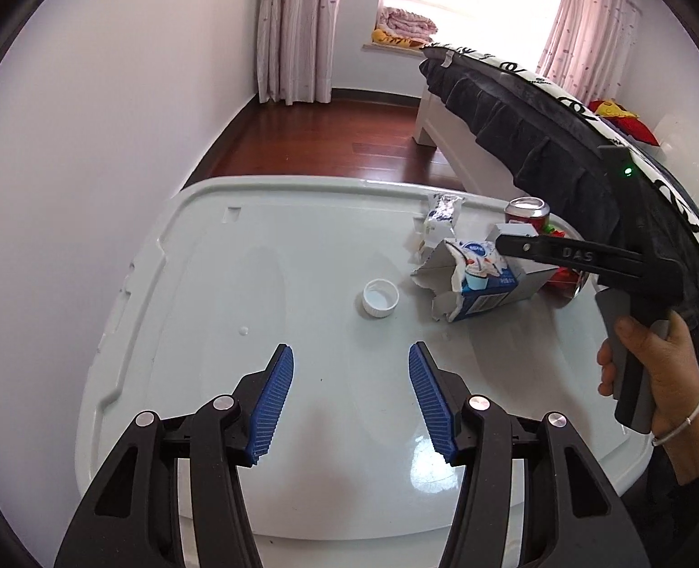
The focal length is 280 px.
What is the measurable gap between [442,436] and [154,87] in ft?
2.883

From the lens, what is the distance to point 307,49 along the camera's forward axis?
4.054ft

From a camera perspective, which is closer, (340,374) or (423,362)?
(423,362)

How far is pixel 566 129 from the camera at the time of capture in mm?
369

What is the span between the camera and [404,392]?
0.206 m

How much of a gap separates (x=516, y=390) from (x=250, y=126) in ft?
5.277

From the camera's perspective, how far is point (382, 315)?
0.245 m

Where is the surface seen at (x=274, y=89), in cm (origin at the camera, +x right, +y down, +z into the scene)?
(-48.5, -124.8, 142.8)

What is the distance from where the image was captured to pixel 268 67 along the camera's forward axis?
130.6 cm

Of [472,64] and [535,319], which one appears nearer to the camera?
[535,319]

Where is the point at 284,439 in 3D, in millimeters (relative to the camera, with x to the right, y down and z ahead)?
(-47, 111, 173)

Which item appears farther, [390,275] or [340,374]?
[390,275]

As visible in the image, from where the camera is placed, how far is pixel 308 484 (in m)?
0.154

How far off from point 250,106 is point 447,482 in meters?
1.799

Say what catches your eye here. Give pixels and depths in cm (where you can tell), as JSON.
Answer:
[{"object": "carton", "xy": [481, 284], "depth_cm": 21.5}, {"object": "white bottle cap", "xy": [379, 296], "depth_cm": 25.7}, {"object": "white wall", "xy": [78, 170]}, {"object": "dark-covered bed", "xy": [553, 126], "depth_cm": 40.3}]

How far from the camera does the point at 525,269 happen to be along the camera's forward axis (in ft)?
0.721

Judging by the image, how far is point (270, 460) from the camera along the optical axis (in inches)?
6.38

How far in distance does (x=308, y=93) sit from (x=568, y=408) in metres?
1.926
